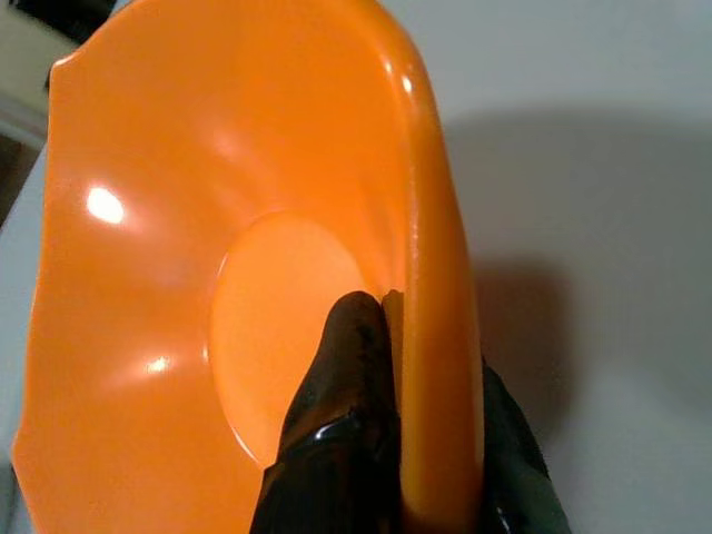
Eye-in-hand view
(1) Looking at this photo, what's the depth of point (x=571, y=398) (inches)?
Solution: 4.3 inches
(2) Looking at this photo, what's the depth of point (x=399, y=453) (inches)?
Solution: 2.5 inches
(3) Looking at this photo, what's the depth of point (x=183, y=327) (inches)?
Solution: 7.2 inches
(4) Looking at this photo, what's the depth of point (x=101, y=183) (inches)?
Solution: 6.7 inches
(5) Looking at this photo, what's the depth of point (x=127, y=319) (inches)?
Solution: 7.1 inches
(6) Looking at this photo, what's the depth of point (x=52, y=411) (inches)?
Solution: 6.9 inches
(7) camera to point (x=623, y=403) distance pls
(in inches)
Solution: 4.0 inches
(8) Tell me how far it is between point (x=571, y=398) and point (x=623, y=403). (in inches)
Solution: 0.4 inches
